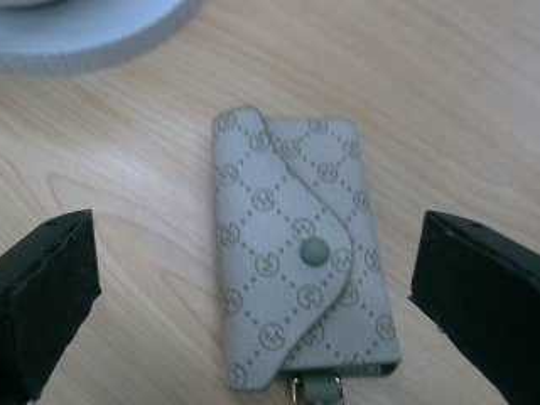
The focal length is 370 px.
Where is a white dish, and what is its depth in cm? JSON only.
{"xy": [70, 37], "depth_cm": 17.3}
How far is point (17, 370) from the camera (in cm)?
6.2
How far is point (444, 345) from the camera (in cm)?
14.7
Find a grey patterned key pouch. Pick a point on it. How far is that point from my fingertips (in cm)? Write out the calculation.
Where the fingertips would meet: at (250, 230), depth ≈ 11.2 cm
Grey patterned key pouch: at (307, 324), depth ≈ 12.1 cm
Forward = object depth - fingertip depth = 12.1 - 11.2 = 0.9 cm
Right of the fingertips ≈ 2.0 cm
Down from the fingertips ≈ 3.2 cm
Total distance = √(forward² + right² + down²) = √(0.9² + 2.0² + 3.2²) = 3.9 cm
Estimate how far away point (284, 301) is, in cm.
12.4
